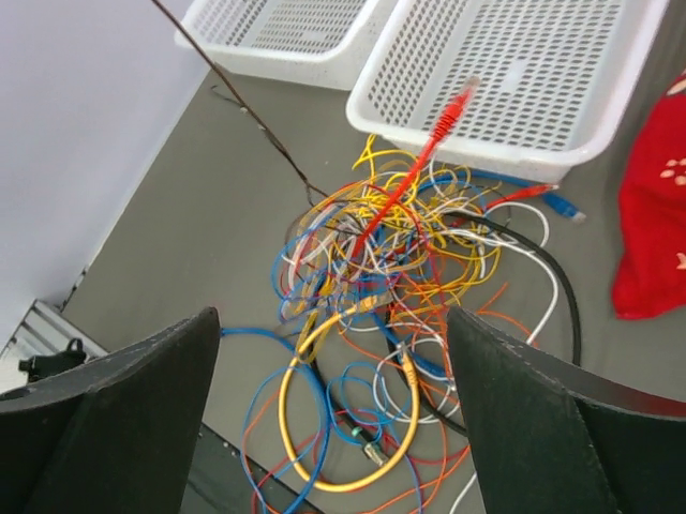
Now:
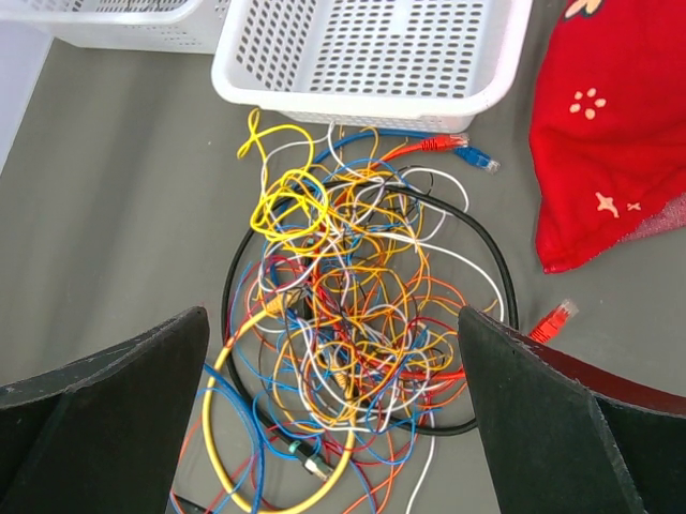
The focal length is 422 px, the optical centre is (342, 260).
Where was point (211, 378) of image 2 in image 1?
[294, 358]
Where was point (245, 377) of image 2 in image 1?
[323, 364]
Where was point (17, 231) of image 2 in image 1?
[155, 212]
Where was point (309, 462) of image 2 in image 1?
[368, 446]
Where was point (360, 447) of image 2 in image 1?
[416, 445]
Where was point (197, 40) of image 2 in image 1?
[333, 77]
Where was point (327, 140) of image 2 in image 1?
[429, 169]
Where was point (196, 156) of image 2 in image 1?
[313, 172]
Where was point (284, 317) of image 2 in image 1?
[367, 317]
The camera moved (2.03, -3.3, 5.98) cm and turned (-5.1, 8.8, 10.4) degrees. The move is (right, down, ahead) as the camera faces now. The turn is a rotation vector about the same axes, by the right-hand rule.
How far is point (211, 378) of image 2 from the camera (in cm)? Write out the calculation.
In image 1: (294, 358)
Lens distortion: small
With the camera's turn undone = (294, 358) rotated by (5.1, -8.8, -10.4) degrees = (244, 334)
Shift in y = 334 − 378 = -44 px
Pixels from centre = 334 − 260 = 74 px
Depth = (focal length × move down − pixels from centre × move ahead) / shift = (422 × (-3.3) − 74 × 5.98) / (-44) = (-1392.6 − 442.52) / (-44) = -1835.12 / (-44) = 41.7 cm
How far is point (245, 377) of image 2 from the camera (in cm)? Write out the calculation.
In image 1: (323, 364)
Lens distortion: small
With the camera's turn undone = (323, 364) rotated by (5.1, -8.8, -10.4) degrees = (274, 334)
Shift in y = 334 − 377 = -43 px
Pixels from centre = 334 − 260 = 74 px
Depth = (focal length × move down − pixels from centre × move ahead) / shift = (422 × (-3.3) − 74 × 5.98) / (-43) = (-1392.6 − 442.52) / (-43) = -1835.12 / (-43) = 42.7 cm
